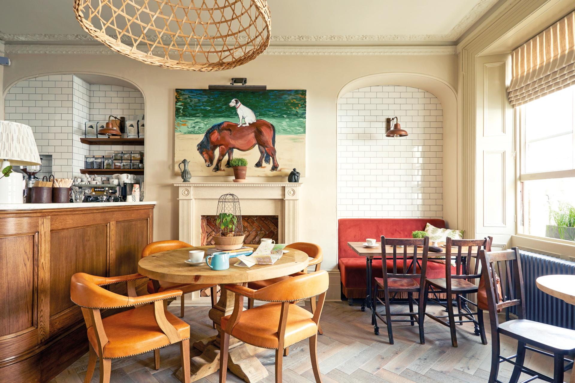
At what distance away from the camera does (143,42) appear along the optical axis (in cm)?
402

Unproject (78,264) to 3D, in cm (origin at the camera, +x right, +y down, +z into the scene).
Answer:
(-176, 61, 255)

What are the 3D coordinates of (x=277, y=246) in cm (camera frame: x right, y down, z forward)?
(-9, 47, 260)

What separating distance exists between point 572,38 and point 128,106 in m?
5.21

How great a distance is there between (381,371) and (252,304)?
3.78 feet

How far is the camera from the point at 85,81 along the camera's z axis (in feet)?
14.1

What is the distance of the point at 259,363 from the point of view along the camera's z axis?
2275 millimetres

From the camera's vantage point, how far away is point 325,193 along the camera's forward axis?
4.03 meters

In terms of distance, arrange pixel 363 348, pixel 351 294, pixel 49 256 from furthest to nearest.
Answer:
pixel 351 294
pixel 363 348
pixel 49 256

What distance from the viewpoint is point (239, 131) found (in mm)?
4012

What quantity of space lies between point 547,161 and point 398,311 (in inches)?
89.8

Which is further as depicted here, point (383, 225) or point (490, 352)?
point (383, 225)

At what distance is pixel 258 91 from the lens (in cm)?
404

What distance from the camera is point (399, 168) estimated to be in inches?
176

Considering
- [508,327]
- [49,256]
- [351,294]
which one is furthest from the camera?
[351,294]

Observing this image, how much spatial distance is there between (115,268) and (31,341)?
1.07 metres

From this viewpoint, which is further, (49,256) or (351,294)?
(351,294)

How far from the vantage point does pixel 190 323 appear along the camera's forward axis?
3.16 meters

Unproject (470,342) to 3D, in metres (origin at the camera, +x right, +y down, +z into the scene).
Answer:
(1.66, 1.36, 2.74)

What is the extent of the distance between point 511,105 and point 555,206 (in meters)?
1.27

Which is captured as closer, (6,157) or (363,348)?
(6,157)

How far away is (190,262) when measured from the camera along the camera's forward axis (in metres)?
2.10

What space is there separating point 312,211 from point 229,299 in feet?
6.22
